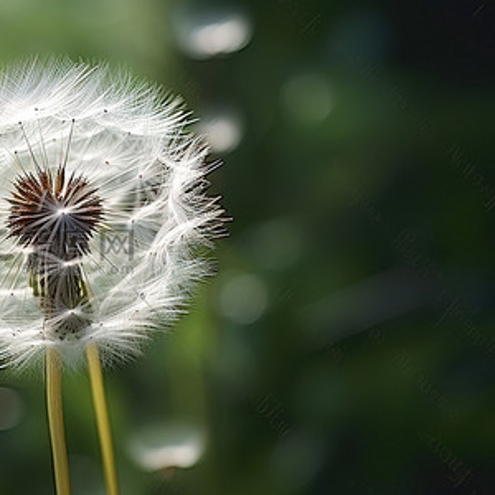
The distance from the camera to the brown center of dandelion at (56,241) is 21.3 cm.
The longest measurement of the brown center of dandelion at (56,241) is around 2.1 cm.
